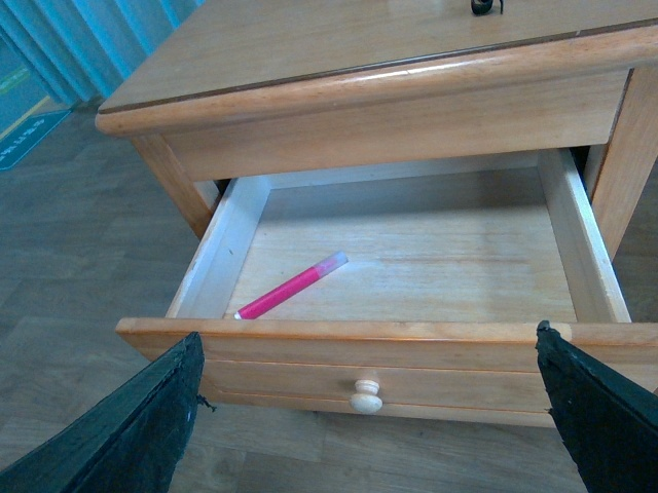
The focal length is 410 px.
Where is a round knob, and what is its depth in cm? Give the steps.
Pixel: (367, 394)
Edge pixels: (366, 379), (366, 414)
Span in pixels = 414 - 379 = 35 px
Physical span ≈ 2.5 cm
Depth = focal length * physical span / span in pixels = 410 * 2.5 / 35 = 29.3 cm
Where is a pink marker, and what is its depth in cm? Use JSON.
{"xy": [290, 287], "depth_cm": 42.1}
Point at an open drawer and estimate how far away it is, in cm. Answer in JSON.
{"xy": [411, 344], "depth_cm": 24.9}
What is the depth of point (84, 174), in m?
1.412
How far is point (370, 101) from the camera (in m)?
0.307
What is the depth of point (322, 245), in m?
0.460
